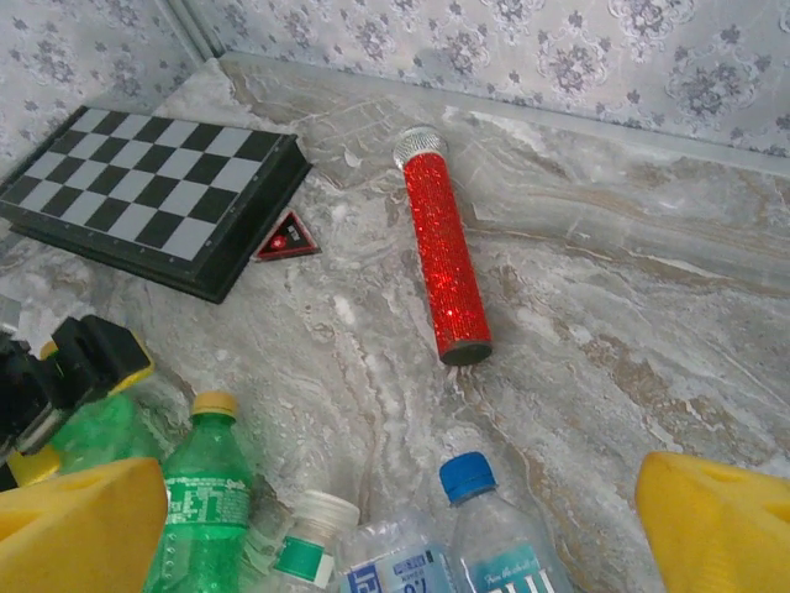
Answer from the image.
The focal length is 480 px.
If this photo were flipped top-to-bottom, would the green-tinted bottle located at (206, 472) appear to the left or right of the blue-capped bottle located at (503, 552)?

left

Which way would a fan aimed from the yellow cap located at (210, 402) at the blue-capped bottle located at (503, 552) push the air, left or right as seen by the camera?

right

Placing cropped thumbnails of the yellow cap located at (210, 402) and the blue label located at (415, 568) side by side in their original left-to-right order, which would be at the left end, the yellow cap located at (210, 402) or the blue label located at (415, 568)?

the yellow cap

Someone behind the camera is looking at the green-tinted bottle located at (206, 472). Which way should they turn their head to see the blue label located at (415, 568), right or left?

right

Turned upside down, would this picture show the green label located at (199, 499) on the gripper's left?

no

